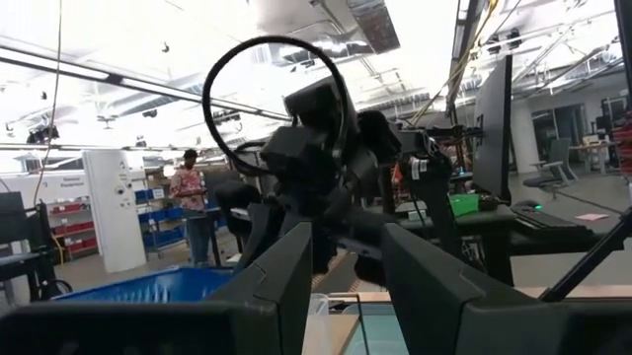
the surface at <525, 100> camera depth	4.86 m
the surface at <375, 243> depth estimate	0.26 m
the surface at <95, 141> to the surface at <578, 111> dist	7.41 m
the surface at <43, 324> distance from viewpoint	0.03 m
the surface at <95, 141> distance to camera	4.99 m
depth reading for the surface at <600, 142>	4.62 m
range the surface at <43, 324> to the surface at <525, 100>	5.93 m
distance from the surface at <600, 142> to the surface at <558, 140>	0.56 m
